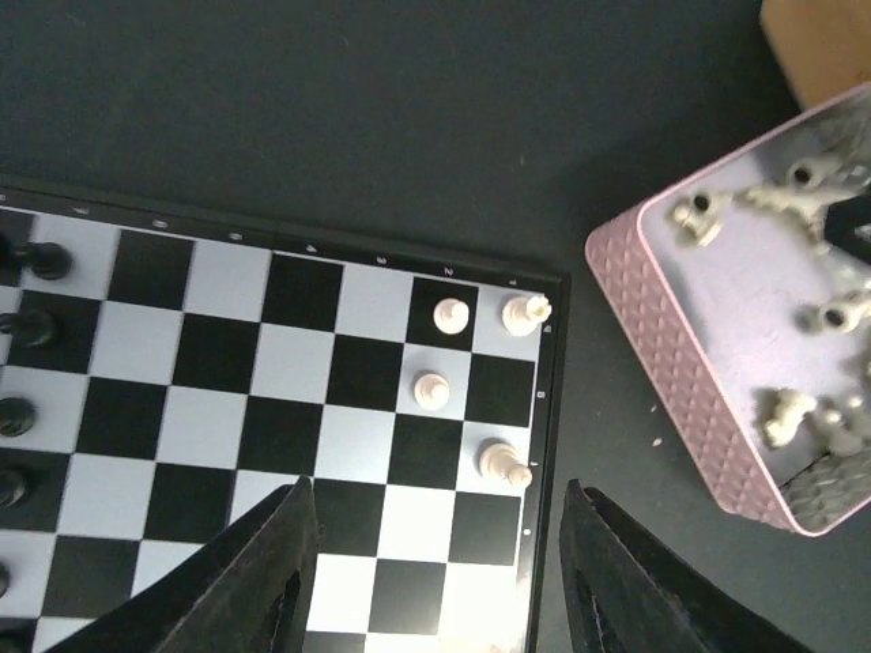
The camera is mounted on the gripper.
How wide is the cream-white rook located at (430, 387), for grasping purposes? (in centimeters)
1.5 cm
distance the pawn located at (500, 463) and the board located at (237, 357)
A. 7.5 cm B. 12.2 cm
B
